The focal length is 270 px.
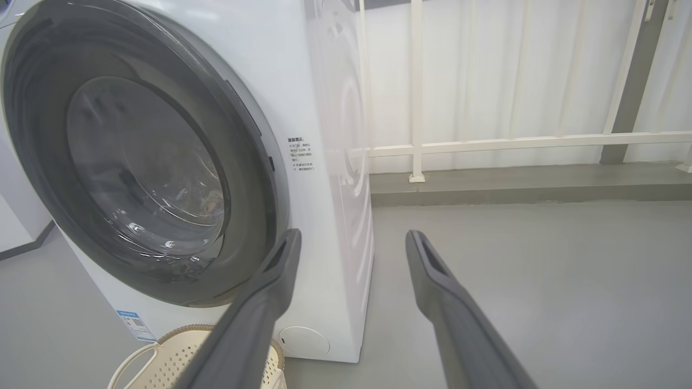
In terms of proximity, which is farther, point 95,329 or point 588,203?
point 588,203

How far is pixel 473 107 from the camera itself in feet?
3.756

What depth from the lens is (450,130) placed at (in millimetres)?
1206

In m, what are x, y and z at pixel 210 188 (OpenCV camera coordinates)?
(-0.210, -0.044, 0.414)

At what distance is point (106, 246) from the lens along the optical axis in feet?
1.598

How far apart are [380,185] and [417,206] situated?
20.5 cm

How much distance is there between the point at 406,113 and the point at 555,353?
1018 mm

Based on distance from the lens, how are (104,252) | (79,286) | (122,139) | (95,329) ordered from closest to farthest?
(122,139) → (104,252) → (95,329) → (79,286)

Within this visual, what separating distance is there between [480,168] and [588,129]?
0.450 m

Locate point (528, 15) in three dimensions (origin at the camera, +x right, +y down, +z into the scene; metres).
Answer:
(0.687, -0.751, 0.949)

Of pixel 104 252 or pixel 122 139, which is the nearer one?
pixel 122 139

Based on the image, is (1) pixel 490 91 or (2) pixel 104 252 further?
(1) pixel 490 91

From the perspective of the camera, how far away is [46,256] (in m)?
1.212

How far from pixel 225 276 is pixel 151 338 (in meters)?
0.427

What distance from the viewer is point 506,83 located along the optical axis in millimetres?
1080

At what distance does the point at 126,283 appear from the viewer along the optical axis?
509 millimetres

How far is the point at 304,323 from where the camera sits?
0.530 m

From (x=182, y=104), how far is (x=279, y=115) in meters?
0.122

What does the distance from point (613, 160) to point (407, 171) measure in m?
0.955

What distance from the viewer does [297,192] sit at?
39.0cm

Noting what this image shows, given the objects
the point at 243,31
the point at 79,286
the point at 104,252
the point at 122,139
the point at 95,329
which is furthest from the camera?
the point at 79,286

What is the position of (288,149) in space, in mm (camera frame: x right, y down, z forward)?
(-76, -91, 361)

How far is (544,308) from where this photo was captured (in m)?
0.662
